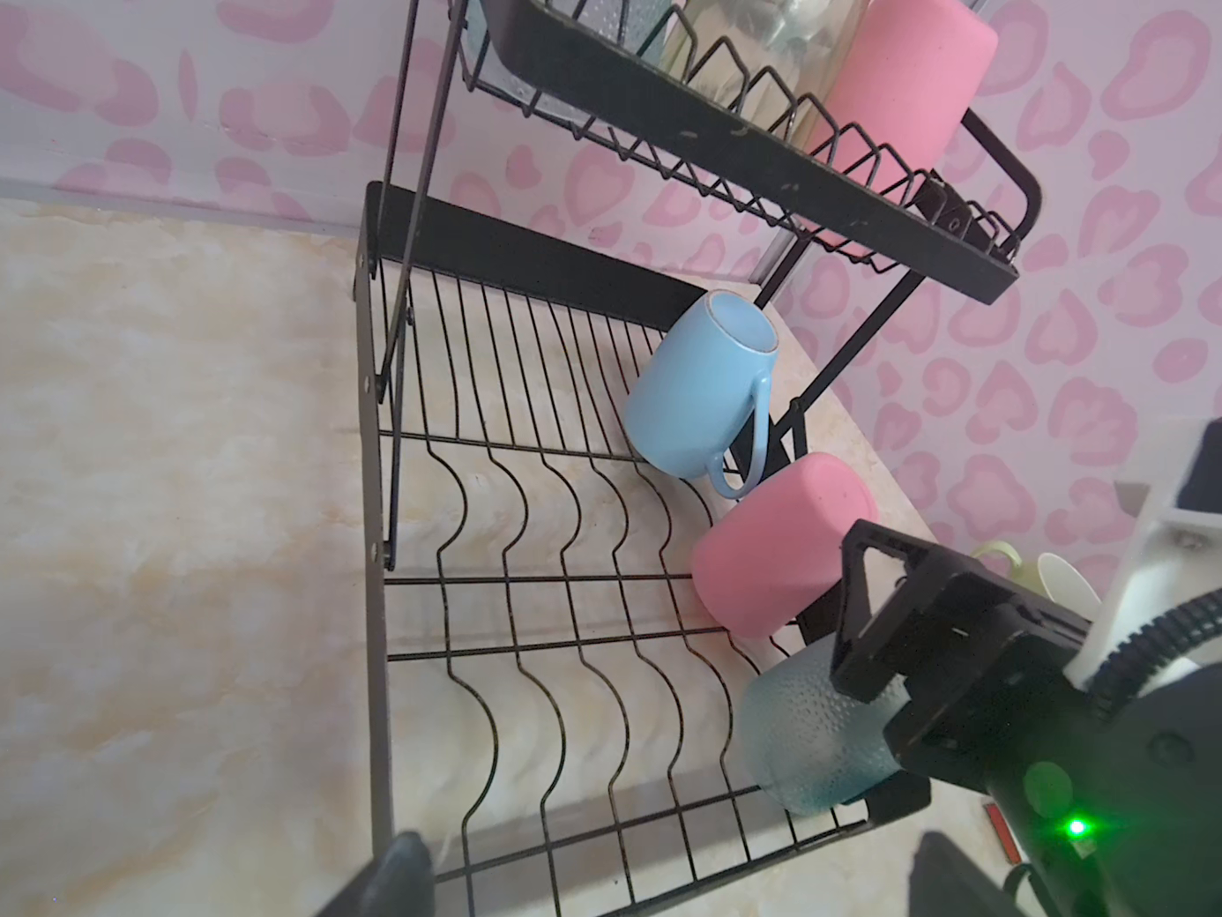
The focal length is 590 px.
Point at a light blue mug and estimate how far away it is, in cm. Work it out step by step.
Location: (702, 383)
Edges: (649, 362), (768, 411)
Size in the image = sqrt((768 - 649)**2 + (411 - 362)**2) = 129 px
Real size ~ 8.6 cm
Depth = focal length * real size / size in the image = 590 * 8.6 / 129 = 39.3 cm
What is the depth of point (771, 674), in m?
0.35
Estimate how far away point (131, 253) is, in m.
0.34
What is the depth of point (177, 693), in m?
0.25
